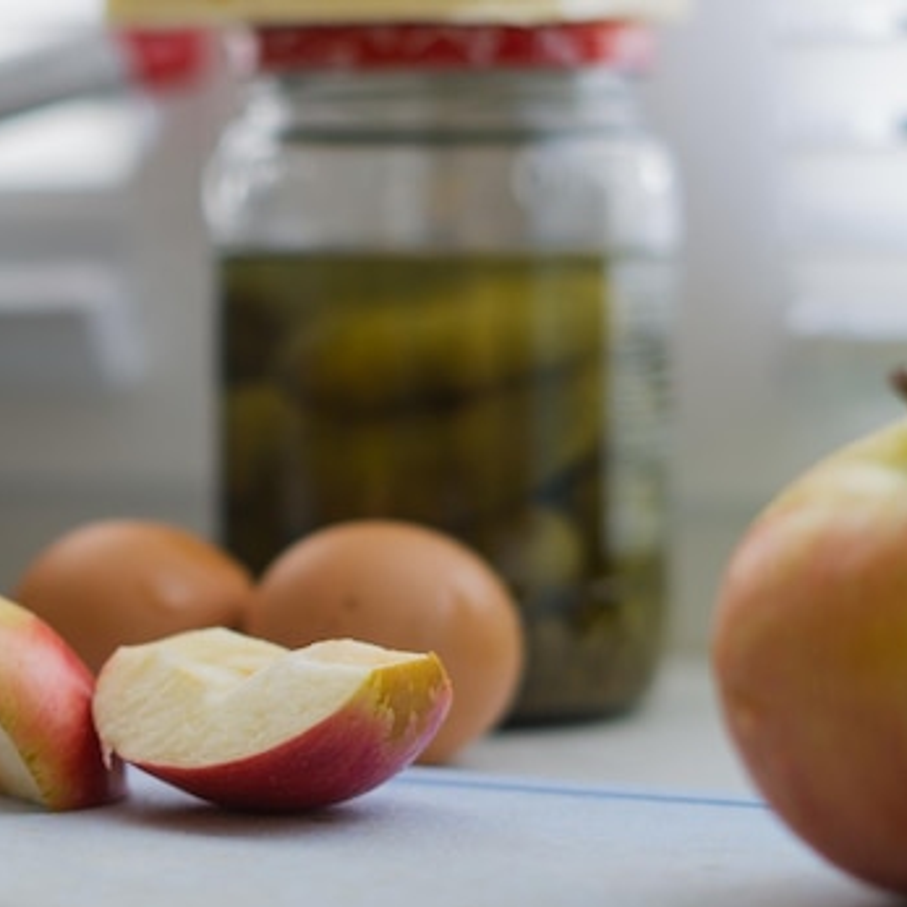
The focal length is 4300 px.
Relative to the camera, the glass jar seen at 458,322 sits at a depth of 89 cm.
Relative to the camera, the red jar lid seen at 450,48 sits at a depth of 88 cm.
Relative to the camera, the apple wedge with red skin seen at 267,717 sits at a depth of 75 cm.
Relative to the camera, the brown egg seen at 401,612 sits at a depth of 83 cm.
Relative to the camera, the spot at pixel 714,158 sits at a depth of 99 cm.
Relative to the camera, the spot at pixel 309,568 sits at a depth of 84 cm.
